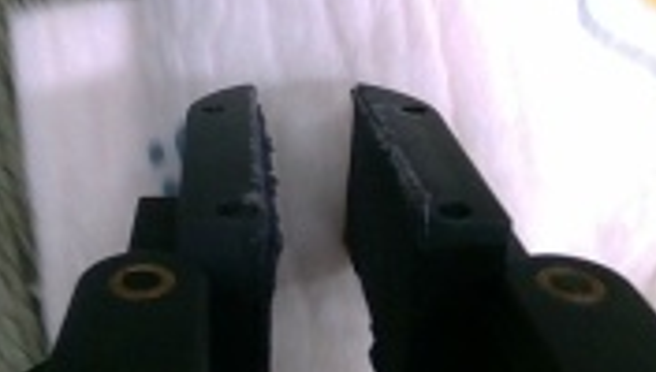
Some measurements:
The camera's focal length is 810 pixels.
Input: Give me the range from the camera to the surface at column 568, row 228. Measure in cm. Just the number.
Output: 11.9
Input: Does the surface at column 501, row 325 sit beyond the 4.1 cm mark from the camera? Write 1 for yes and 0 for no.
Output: 1
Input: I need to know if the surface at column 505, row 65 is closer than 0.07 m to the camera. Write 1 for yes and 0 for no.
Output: 0
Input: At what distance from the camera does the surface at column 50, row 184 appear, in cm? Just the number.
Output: 12.5
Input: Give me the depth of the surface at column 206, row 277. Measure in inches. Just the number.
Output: 2.9
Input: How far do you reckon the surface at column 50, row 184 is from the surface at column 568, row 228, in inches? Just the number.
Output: 3.1
